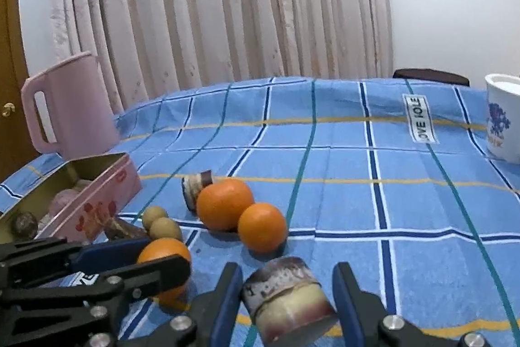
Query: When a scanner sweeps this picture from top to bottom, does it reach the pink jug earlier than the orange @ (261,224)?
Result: yes
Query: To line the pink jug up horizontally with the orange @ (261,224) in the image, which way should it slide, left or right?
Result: right
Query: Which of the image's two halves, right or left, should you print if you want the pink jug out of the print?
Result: right
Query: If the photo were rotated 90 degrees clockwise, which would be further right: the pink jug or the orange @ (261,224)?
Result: the pink jug
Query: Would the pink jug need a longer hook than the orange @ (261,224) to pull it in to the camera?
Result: yes
